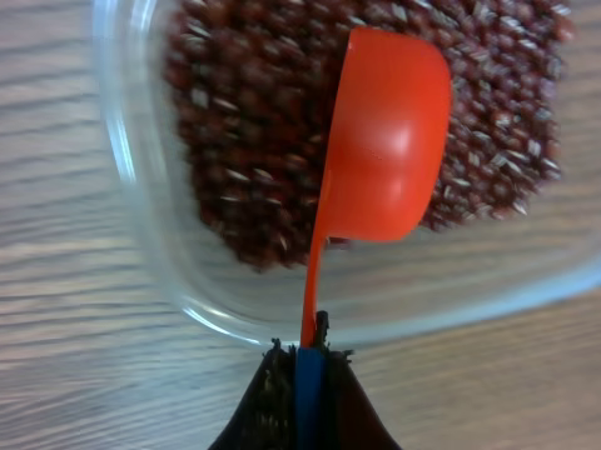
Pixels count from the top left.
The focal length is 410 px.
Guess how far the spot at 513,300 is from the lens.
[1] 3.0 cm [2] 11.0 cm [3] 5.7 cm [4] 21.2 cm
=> [4]
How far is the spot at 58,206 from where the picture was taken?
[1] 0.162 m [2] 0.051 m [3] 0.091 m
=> [1]
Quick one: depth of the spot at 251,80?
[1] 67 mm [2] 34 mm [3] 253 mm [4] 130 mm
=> [4]
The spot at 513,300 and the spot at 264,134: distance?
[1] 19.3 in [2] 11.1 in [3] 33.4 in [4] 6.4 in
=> [4]
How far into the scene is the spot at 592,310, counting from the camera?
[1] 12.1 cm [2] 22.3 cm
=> [2]
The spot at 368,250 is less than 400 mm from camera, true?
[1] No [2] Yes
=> [2]
